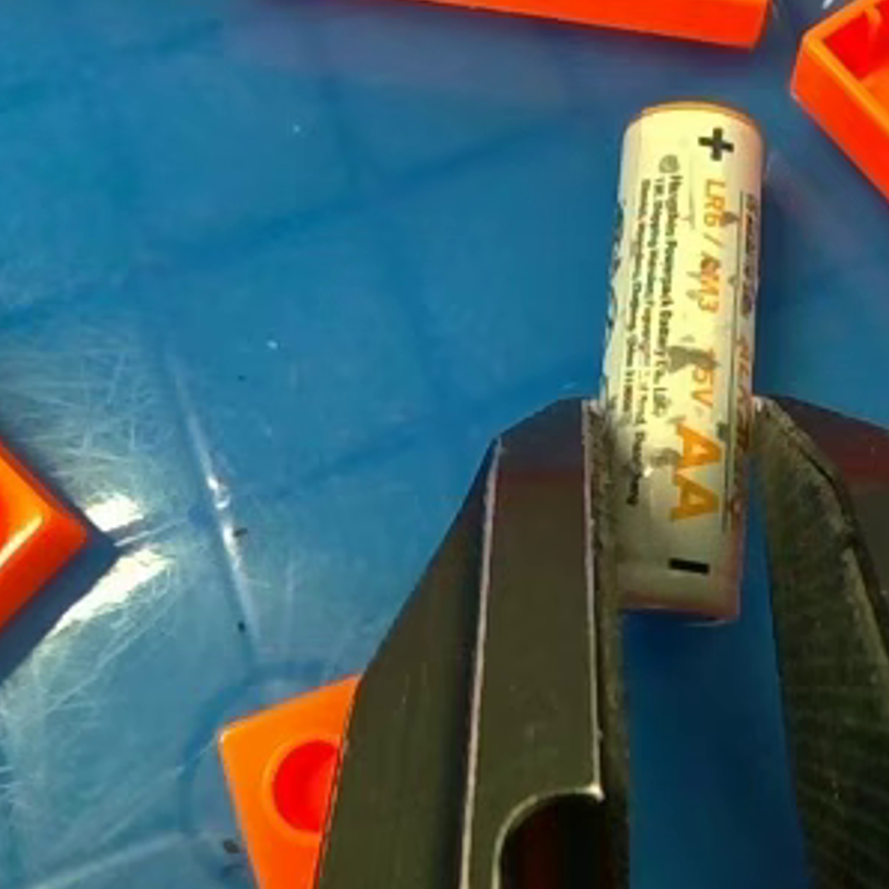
(1) I want to know how far the blue bin at pixel 249,246 is from the white AAA battery at pixel 678,344. No need to be exact. Don't use digits.
Solution: Forty-eight millimetres.
(2) What's the camera depth reading for the blue bin? No need to be exact. Don't use digits.
Solution: One hundred twenty-five millimetres.
(3) how wide the white AAA battery is? No need to be exact. Don't use digits.
Solution: Thirteen millimetres.
